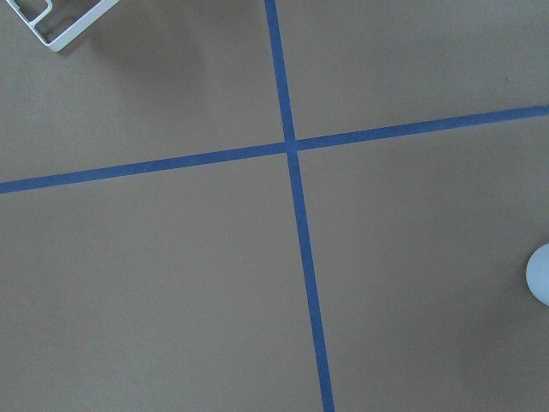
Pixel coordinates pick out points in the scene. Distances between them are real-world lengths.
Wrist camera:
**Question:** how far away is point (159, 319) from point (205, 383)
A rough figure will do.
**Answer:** Around 7 cm

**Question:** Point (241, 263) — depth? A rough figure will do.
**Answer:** Around 37 cm

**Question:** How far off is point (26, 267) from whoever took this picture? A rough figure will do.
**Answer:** Around 37 cm

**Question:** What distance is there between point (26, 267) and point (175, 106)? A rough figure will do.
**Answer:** Around 20 cm

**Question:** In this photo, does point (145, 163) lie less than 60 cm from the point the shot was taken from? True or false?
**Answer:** True

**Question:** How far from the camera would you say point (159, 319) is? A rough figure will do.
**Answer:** Around 37 cm

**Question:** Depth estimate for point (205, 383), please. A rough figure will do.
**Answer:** Around 36 cm

